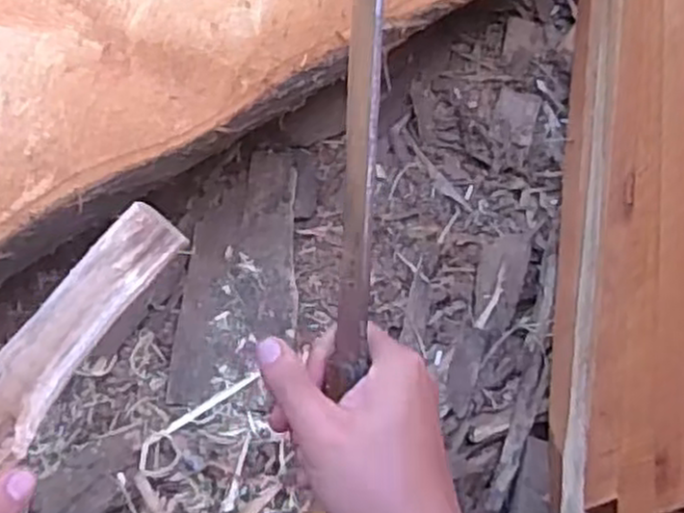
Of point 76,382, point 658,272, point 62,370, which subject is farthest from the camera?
point 76,382

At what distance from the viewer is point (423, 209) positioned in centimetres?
109.1

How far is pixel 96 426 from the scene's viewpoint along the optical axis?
924 mm

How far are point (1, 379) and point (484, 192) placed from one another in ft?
2.794

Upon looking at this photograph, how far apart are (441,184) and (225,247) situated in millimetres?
328

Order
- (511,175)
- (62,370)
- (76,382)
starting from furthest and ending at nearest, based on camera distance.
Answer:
(511,175) → (76,382) → (62,370)

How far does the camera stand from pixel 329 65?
3.041ft

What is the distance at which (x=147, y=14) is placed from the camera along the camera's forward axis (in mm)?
792

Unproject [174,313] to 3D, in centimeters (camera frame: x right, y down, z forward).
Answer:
(-21.3, 6.9, 99.1)

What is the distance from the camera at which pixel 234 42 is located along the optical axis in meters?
0.853

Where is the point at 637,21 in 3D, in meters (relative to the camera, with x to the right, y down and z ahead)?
(0.393, -0.313, 0.977)

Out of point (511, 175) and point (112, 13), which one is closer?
point (112, 13)

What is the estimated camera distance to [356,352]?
0.377 m

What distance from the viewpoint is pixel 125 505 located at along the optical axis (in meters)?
0.887

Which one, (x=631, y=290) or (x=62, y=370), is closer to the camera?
(x=62, y=370)

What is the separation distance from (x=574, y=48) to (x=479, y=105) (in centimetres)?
18.8

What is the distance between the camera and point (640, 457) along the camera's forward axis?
677 millimetres

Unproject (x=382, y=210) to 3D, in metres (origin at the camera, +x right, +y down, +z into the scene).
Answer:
(0.059, -0.069, 1.087)

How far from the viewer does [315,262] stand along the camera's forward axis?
1.029 meters

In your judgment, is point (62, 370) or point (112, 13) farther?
point (112, 13)

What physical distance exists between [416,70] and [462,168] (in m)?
0.198

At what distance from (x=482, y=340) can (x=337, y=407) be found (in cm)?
65.8

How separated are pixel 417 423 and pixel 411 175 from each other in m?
0.774
